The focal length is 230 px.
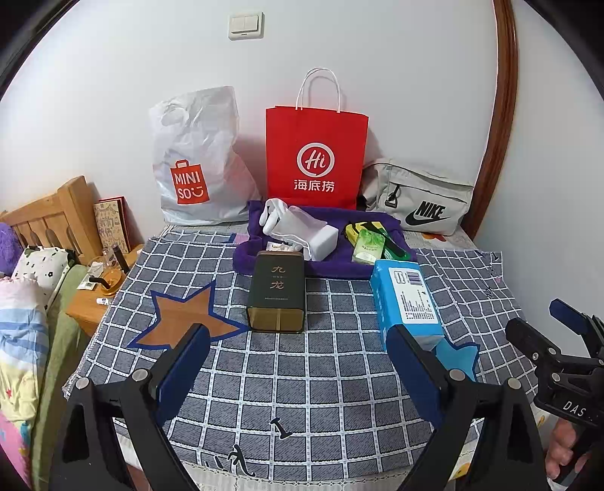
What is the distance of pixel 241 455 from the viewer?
195 mm

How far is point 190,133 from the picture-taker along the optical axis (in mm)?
369

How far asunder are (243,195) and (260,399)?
1.389ft

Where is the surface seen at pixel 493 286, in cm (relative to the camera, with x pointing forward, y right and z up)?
(43.4, 49.9, -6.1)

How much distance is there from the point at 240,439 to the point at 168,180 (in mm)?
517

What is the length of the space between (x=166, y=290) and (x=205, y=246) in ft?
0.46

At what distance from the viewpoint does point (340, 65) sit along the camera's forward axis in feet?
1.40

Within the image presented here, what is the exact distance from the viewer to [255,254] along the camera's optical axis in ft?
1.44

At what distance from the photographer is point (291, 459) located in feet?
0.65

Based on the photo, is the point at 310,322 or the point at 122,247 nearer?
the point at 310,322

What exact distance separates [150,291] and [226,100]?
0.39 meters

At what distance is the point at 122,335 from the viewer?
28.8 cm

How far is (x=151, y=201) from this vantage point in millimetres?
671

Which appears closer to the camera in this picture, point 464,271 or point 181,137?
point 181,137

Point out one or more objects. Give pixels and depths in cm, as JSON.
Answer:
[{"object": "dark tin", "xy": [278, 290], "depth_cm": 32.2}]

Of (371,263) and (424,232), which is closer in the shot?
(371,263)

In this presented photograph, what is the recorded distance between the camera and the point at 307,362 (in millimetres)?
306

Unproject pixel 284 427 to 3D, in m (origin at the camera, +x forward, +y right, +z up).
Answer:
(0.231, -0.016, -0.201)
